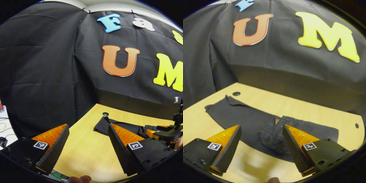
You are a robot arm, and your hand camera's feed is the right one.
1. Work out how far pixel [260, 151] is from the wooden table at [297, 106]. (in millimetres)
323 millimetres
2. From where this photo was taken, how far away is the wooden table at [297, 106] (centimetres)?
43.9 centimetres
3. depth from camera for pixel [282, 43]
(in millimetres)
354 millimetres
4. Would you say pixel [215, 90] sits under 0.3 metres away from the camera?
no
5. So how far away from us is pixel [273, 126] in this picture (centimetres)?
27.5 centimetres
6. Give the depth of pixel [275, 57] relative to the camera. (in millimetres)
403 millimetres
